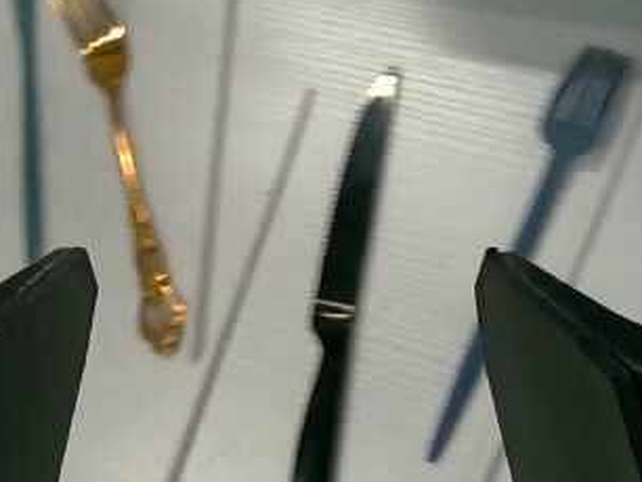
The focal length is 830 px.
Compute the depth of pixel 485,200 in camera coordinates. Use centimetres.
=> 33.9cm
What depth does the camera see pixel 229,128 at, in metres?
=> 0.384m
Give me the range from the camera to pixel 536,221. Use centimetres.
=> 32.8cm
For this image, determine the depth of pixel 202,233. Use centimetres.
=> 38.3cm
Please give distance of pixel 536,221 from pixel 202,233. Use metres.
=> 0.149m
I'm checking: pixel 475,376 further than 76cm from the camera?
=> no
